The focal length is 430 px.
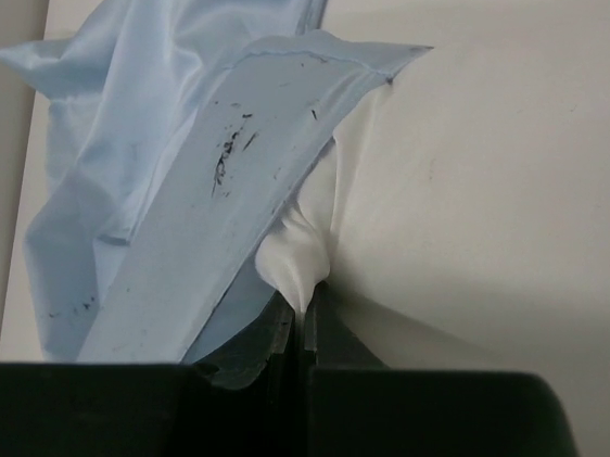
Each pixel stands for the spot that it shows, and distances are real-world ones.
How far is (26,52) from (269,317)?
512 millimetres

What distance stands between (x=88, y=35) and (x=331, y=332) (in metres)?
0.430

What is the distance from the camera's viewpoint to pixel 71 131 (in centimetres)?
43.5

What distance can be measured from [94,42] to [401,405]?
46.6 centimetres

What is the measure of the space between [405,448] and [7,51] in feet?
1.926

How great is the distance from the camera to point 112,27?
39.1cm

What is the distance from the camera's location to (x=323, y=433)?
0.030 meters

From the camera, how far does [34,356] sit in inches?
18.37

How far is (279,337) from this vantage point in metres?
0.094

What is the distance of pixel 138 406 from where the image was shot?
0.106ft

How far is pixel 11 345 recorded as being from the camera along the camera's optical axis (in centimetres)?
50.1

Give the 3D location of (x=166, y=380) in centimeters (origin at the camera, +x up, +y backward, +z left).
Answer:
(-1.2, -3.4, 1.1)

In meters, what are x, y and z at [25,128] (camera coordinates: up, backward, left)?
(0.114, -0.499, 0.320)

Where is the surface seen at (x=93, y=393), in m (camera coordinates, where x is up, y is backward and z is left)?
(-0.013, -0.033, 0.016)

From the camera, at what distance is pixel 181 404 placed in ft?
0.108

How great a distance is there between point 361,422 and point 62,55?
1.690 ft

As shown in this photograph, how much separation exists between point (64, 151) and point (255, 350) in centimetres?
43.3

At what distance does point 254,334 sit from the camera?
95 millimetres
